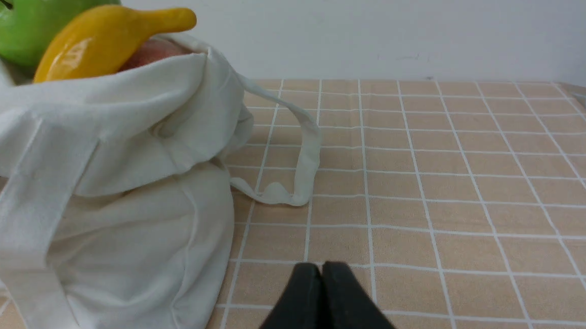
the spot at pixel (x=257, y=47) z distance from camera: 558 mm
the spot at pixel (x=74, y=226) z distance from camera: 211 mm
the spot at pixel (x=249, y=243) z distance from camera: 340 mm
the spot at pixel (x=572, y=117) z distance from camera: 477 mm
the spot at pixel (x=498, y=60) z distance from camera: 551 mm
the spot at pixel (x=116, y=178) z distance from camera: 219 mm
